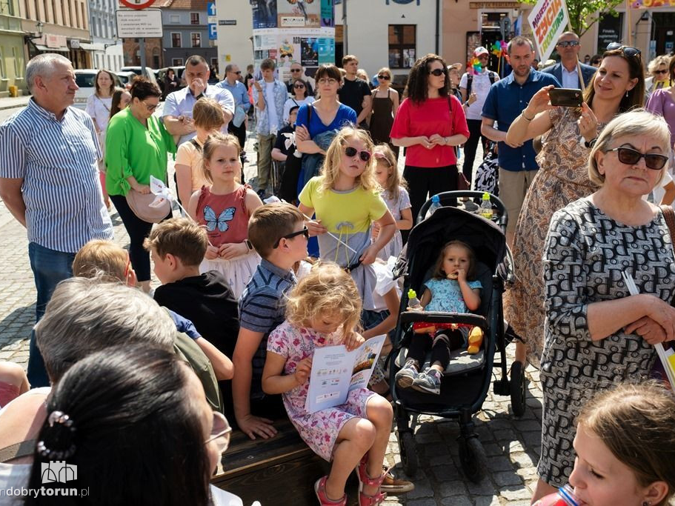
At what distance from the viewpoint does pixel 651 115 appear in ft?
8.72

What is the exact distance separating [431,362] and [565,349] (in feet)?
4.02

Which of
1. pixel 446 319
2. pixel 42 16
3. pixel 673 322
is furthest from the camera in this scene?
pixel 42 16

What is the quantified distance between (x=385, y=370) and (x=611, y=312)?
2217 mm

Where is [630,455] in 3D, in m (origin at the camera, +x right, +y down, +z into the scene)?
(0.78, 0.54, 1.81)

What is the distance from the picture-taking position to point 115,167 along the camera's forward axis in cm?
593

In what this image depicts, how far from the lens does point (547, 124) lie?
4096mm

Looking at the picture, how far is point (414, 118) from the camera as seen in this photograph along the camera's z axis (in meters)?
6.78

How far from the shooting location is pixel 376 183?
4753 millimetres

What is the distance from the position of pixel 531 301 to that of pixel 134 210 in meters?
3.52

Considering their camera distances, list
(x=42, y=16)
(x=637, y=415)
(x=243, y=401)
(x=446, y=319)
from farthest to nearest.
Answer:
(x=42, y=16) → (x=446, y=319) → (x=243, y=401) → (x=637, y=415)

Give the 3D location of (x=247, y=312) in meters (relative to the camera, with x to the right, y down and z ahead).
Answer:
(-0.42, 0.28, 3.20)

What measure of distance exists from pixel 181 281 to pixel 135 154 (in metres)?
3.03

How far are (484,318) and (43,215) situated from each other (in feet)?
9.27

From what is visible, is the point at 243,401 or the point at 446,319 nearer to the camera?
the point at 243,401

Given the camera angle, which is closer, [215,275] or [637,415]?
[637,415]

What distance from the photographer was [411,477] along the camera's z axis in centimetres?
364

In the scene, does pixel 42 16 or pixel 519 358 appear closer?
pixel 519 358

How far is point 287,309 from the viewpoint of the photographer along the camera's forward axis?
10.0 ft

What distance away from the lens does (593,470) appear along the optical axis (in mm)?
1862

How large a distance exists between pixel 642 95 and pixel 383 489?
2.61 meters

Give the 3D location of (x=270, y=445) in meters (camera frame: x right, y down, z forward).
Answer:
(-0.30, 0.87, 3.10)

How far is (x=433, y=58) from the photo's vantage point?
678 cm
